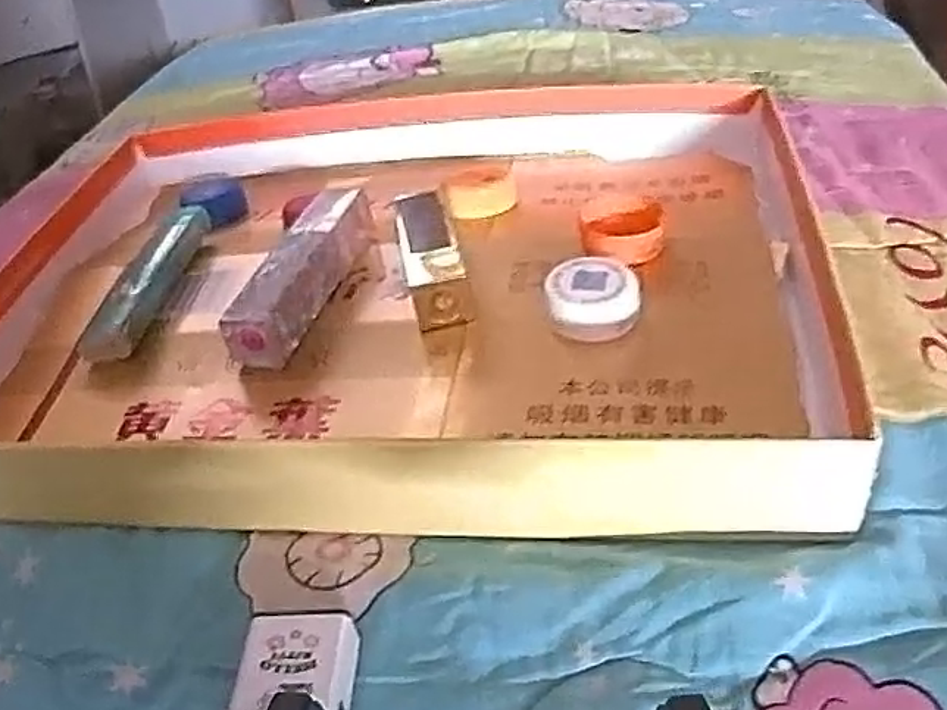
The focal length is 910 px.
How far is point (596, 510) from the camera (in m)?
0.215
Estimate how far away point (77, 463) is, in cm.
22.9
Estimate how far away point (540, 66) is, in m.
0.481
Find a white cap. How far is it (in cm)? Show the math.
Pixel: (590, 294)
Edges: (544, 299), (640, 299)
Size in pixels = 640 - 544 = 96 px
Actual size ≈ 2.9 cm
Distance from the camera = focal length × actual size / size in pixels = 910 × 2.9 / 96 = 27.5 cm
